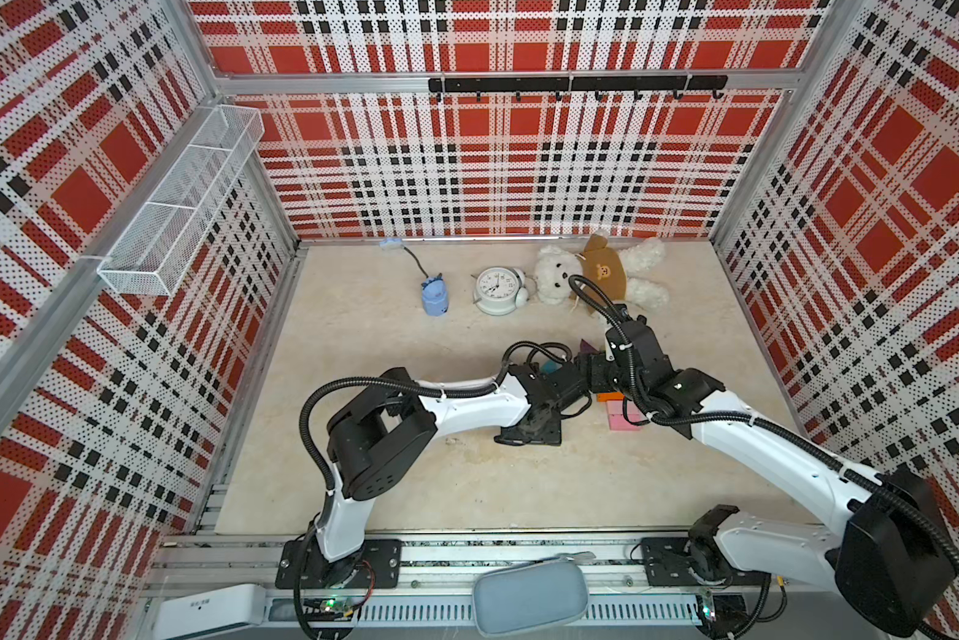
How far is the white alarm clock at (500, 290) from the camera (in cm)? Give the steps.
Real span ≈ 13.0 cm
Endpoints: (473, 290), (528, 290)
Span in pixels = 528 - 473 = 55 px
Focal length ≈ 450 px
Distance = focal length · real span / span in pixels = 450 · 13.0 / 55 = 106.4 cm
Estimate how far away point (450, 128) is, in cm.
102.2
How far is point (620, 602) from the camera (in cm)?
71.9
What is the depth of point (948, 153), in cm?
64.8
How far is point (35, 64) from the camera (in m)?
0.57
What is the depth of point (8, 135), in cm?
53.5
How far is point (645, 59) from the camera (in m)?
0.90
